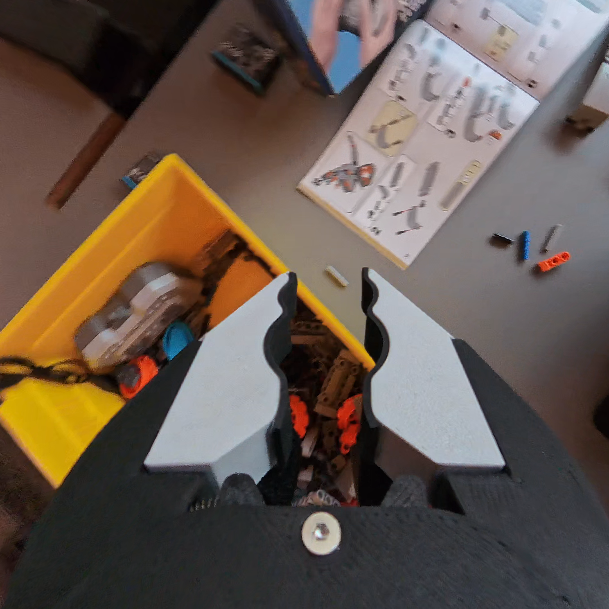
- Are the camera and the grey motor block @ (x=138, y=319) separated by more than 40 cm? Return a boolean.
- false
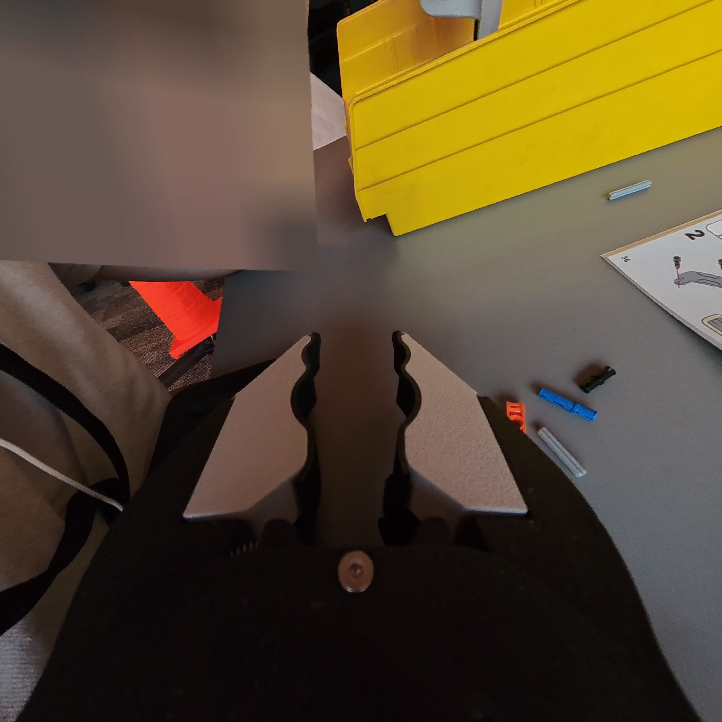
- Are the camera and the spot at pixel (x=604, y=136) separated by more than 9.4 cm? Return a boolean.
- true
